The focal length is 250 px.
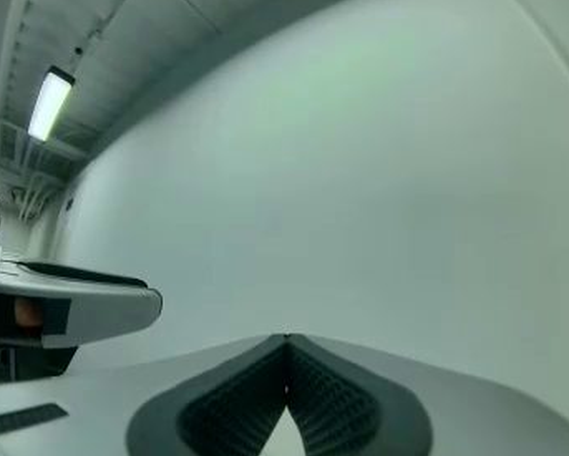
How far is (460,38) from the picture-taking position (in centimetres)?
47.5

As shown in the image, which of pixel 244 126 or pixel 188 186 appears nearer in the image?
pixel 244 126

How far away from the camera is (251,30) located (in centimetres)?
108.0

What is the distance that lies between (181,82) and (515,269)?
178.5 cm

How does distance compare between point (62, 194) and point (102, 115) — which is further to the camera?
point (62, 194)

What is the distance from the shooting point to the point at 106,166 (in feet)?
5.874

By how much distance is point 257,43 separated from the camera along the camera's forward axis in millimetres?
996

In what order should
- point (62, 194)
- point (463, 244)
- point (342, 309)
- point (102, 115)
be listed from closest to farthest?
1. point (463, 244)
2. point (342, 309)
3. point (102, 115)
4. point (62, 194)

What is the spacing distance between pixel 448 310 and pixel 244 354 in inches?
16.95

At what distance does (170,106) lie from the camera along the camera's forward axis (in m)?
1.340

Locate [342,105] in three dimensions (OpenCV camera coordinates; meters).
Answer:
(0.161, -0.338, 0.634)

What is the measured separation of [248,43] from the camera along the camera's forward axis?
1.049 metres

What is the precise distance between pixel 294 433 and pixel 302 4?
1.558 m

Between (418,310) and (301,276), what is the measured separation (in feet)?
0.852

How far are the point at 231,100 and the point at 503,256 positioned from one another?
1036 millimetres

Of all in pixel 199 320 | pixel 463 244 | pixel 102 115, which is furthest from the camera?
pixel 102 115

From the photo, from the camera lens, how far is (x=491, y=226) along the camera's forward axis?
1.240ft

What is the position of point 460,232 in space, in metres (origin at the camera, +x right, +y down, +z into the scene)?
(0.323, 0.014, 0.408)

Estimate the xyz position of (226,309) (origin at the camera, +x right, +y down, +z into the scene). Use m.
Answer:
(-0.158, 0.224, 0.669)

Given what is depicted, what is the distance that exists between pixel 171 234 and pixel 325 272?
0.650 meters

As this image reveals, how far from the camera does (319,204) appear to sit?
59.4 centimetres

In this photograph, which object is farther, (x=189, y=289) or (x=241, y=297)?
(x=189, y=289)

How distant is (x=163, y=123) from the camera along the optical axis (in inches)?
51.62
